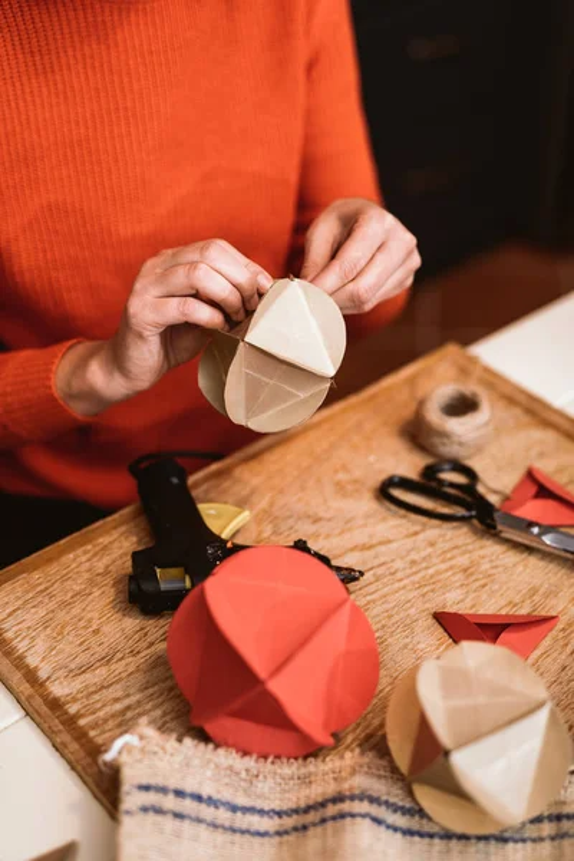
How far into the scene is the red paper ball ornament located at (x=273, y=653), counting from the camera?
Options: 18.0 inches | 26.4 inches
26.4 inches
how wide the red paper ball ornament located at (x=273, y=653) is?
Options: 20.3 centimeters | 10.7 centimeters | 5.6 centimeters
10.7 centimeters
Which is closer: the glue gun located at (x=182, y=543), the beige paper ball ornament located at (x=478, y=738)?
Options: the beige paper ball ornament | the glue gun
the beige paper ball ornament
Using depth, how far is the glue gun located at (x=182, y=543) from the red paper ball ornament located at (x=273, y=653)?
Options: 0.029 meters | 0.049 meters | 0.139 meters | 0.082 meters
0.139 meters
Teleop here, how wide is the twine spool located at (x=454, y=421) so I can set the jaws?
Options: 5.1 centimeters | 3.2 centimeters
5.1 centimeters
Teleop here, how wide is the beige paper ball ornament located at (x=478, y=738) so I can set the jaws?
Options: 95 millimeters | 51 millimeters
95 millimeters
